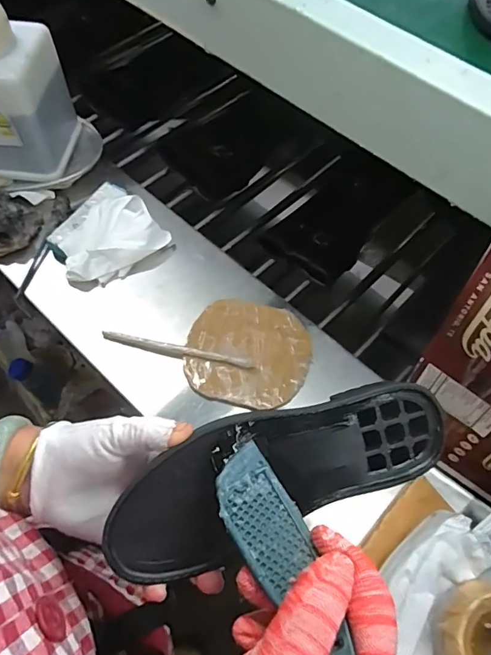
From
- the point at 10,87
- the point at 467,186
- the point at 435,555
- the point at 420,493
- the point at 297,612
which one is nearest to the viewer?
the point at 297,612

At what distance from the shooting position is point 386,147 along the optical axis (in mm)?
420

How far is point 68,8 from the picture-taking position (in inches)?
33.70

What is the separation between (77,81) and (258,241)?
0.493 meters

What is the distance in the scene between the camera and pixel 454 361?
43.7 centimetres

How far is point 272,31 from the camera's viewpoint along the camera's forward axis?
43.2 centimetres

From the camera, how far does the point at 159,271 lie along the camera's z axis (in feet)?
2.256

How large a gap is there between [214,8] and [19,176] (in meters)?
0.411

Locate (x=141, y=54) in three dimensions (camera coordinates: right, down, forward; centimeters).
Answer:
(-18.3, -47.9, 86.7)

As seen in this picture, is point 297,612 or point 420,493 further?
point 420,493

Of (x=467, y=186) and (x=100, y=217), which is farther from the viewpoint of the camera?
(x=100, y=217)

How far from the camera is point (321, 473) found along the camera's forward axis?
294 millimetres

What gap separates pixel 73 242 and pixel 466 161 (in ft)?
1.639

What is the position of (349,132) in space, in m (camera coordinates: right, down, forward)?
(0.093, -0.173, 0.434)

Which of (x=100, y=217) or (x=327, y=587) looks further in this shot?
(x=100, y=217)

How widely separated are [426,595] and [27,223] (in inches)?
26.66

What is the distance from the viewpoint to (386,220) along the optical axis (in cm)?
77.6

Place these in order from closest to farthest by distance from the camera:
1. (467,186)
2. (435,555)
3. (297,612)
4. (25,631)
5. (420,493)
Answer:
(297,612) → (25,631) → (467,186) → (435,555) → (420,493)

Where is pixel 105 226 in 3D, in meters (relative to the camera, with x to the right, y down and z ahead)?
(-0.190, -0.137, 0.667)

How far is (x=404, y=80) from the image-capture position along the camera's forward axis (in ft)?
1.221

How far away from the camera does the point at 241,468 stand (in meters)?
0.273

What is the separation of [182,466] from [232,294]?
1.279ft

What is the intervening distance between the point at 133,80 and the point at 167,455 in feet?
2.685
